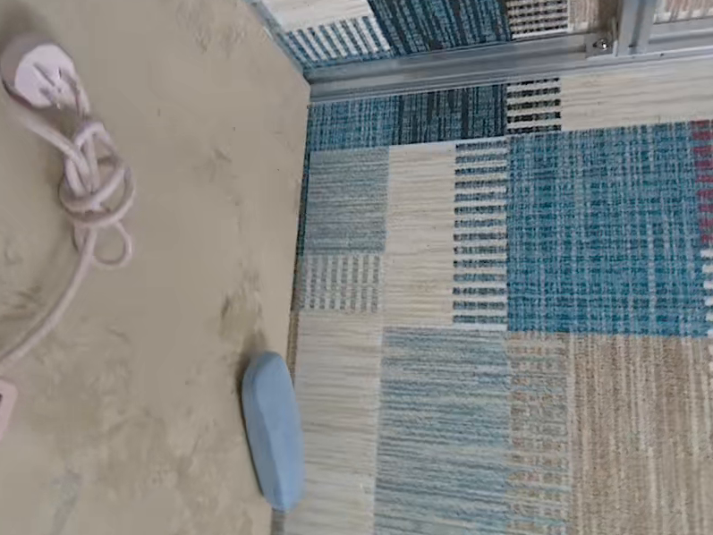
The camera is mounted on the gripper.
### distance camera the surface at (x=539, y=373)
64.7 centimeters.

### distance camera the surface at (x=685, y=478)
58.7 centimeters.

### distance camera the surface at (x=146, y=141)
45.7 centimeters.

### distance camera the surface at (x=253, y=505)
62.4 centimeters.

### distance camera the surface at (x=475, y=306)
68.3 centimeters.

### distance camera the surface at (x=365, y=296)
73.1 centimeters.

